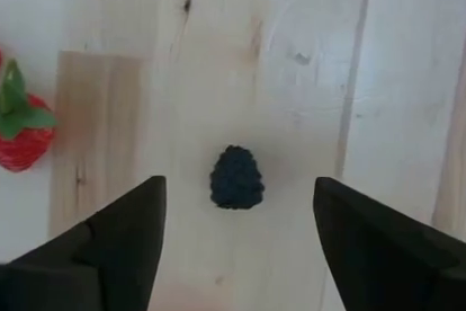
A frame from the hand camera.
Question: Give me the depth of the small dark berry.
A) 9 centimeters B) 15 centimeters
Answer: B

